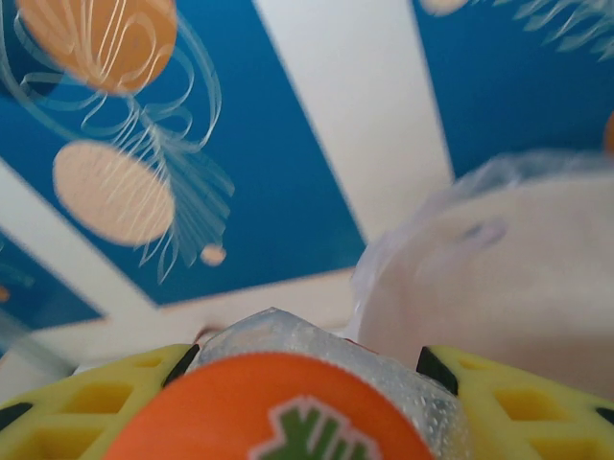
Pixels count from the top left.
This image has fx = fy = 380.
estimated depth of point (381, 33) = 13.2 in
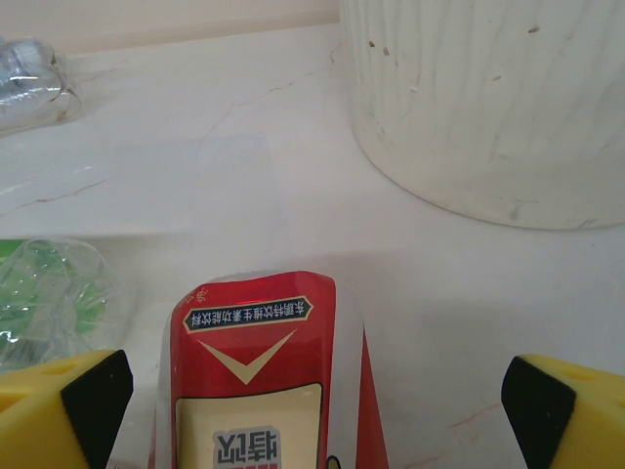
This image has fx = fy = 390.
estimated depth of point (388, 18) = 6.2 in
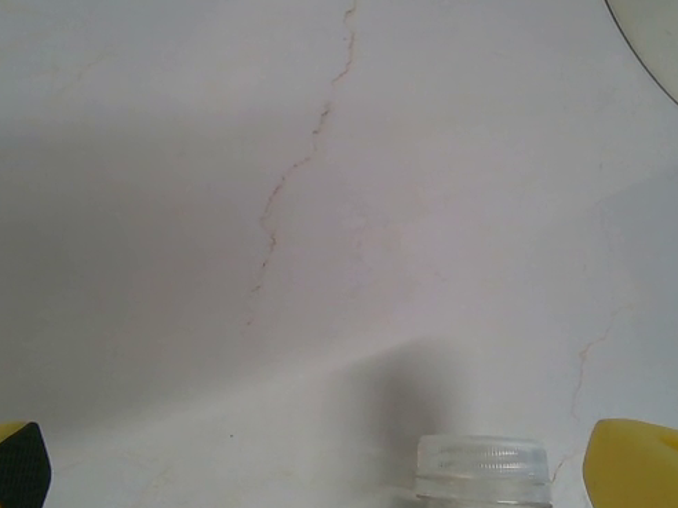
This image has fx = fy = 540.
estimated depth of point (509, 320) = 9.6 in
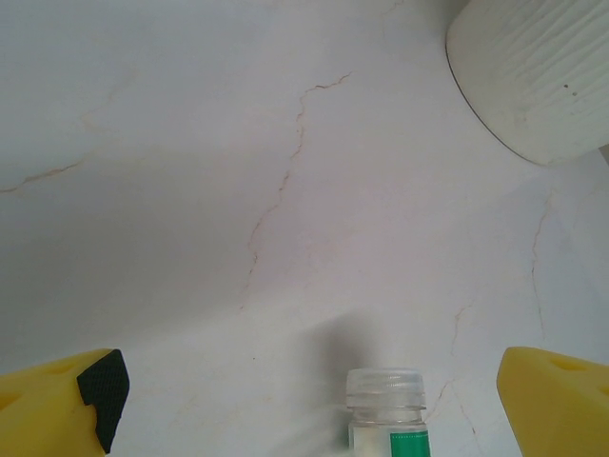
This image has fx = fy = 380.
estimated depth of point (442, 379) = 10.0 in
